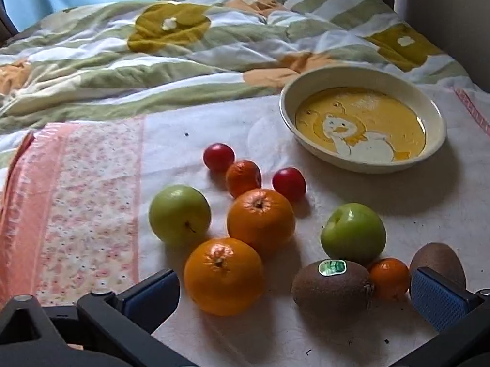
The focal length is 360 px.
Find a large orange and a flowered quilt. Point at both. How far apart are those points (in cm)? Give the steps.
Large orange: pixel (223, 270), depth ≈ 25.0 cm
Flowered quilt: pixel (116, 60), depth ≈ 88.0 cm
Gap in the image plane ≈ 61.7 cm
Depth gap = 88.0 - 25.0 = 63.0 cm
Straight-line distance = sqrt(gap in the image plane^2 + depth gap^2) = sqrt(61.7^2 + 63.0^2) = 88.2 cm
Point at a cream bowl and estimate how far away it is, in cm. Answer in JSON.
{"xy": [347, 76], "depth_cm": 48.0}
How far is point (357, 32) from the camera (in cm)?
106.7
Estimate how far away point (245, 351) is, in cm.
25.5
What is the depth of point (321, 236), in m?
0.30
